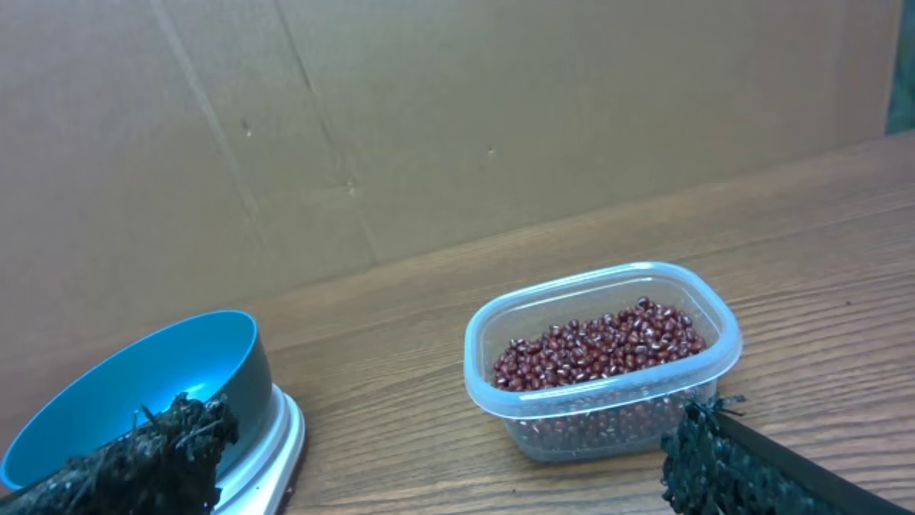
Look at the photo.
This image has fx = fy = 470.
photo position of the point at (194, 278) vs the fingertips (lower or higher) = higher
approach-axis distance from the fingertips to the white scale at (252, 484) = 15.0 cm
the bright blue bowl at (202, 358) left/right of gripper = left
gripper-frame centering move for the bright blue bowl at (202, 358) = left: 22.4 cm; down: 18.1 cm
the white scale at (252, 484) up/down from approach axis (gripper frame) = down: 20.4 cm
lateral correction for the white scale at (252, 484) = left
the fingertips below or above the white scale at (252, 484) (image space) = above
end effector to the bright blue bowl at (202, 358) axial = 25.9 cm
